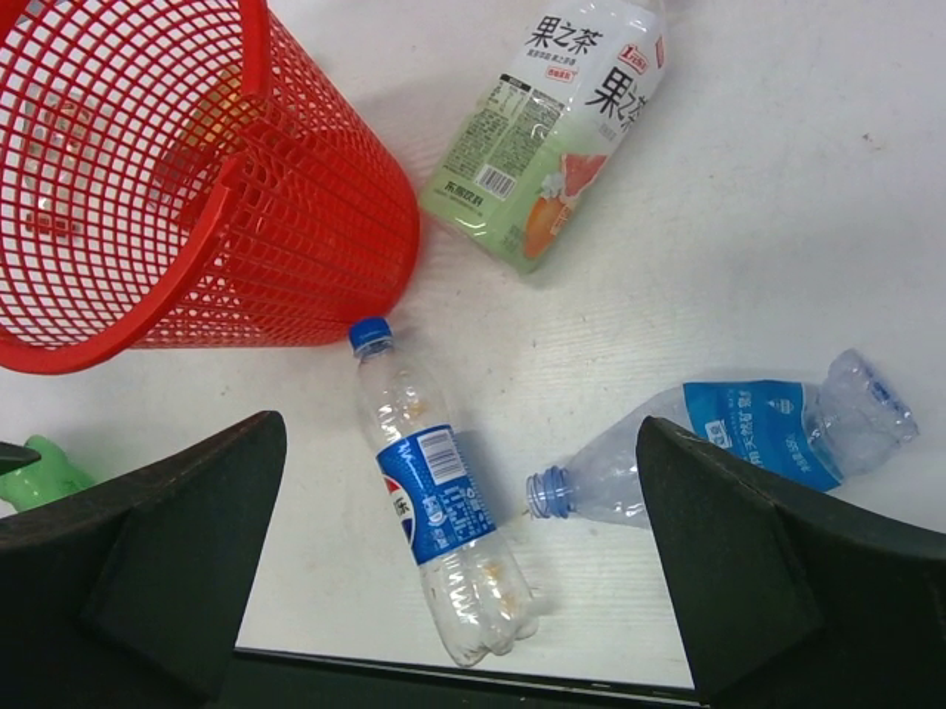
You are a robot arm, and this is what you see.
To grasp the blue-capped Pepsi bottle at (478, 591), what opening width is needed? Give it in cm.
5.2 cm.
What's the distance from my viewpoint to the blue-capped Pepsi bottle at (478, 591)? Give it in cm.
35.7 cm.
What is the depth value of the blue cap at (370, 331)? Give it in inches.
16.5 in.
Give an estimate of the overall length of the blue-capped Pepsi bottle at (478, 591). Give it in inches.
9.3 in.
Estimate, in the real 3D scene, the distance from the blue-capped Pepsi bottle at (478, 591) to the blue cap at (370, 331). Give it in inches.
7.5 in.
